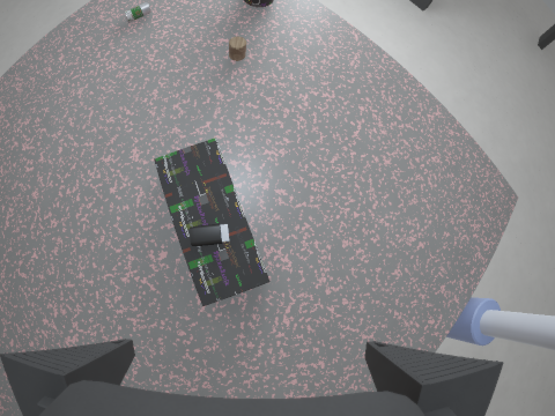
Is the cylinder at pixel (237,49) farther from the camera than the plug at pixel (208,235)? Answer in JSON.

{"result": true}

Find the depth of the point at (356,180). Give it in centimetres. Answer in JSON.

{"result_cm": 47.0}

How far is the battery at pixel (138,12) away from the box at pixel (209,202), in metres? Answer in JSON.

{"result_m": 0.433}

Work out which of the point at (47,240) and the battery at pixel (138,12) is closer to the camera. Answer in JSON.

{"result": "point at (47,240)"}

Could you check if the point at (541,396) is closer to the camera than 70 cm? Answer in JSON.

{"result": false}

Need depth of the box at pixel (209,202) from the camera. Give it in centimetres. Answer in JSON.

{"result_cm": 37.7}

